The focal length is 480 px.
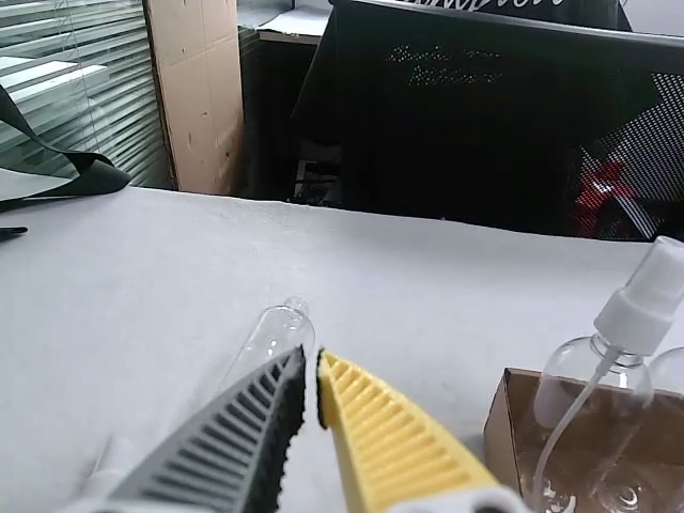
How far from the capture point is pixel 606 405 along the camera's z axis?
0.649 feet

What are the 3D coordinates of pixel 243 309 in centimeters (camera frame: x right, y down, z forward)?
(-7.3, 3.8, 35.3)

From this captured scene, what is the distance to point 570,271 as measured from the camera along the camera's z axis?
41.5 centimetres

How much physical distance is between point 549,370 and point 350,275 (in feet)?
0.678

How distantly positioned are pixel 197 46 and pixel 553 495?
1097 millimetres

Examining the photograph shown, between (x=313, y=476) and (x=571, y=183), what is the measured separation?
0.450m

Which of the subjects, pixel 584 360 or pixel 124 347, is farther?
pixel 124 347

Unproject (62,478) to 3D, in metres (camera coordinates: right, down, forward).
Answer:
(-0.139, 0.110, 0.239)

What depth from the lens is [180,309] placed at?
13.78 inches

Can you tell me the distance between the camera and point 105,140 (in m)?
0.875

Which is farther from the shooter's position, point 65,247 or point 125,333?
point 65,247

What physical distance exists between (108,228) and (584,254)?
0.430 m

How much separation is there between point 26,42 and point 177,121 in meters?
0.391

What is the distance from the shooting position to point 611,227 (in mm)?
583

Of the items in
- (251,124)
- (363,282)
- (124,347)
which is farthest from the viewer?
(251,124)

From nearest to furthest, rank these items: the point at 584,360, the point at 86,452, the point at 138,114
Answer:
1. the point at 584,360
2. the point at 86,452
3. the point at 138,114

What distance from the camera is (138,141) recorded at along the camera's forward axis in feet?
3.141

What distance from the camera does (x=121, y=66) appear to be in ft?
2.826

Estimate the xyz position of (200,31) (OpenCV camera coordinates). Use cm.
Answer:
(-31.5, -49.7, 106.7)

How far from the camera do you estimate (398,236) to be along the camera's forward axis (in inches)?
17.76

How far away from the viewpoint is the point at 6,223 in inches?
17.00

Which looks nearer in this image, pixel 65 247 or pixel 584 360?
pixel 584 360

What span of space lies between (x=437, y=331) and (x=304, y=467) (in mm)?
140
